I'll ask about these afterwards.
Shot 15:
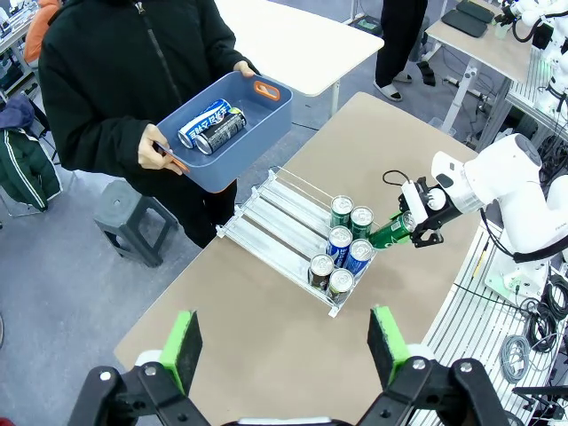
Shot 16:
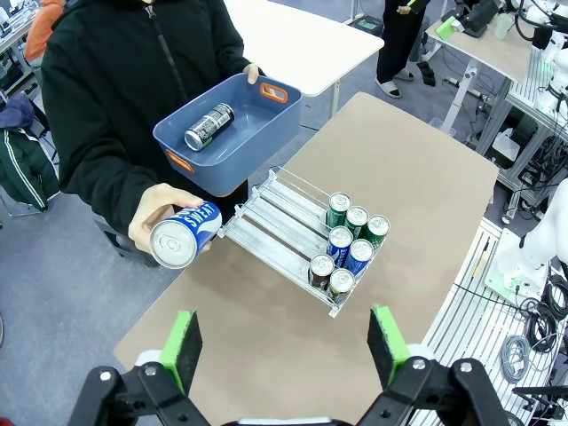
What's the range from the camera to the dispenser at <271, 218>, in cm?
86.6 cm

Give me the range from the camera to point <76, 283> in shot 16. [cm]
169.7 cm

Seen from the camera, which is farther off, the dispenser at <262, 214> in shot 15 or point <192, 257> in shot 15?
point <192, 257> in shot 15

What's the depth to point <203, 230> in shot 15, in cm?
134.9 cm

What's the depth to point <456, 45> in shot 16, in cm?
135.3 cm

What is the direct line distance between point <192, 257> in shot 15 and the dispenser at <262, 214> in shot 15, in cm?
106.2 cm

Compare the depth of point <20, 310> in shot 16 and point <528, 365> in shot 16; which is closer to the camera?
point <528, 365> in shot 16

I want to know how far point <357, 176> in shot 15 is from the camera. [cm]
93.2 cm

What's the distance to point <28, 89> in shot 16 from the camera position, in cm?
304.8 cm

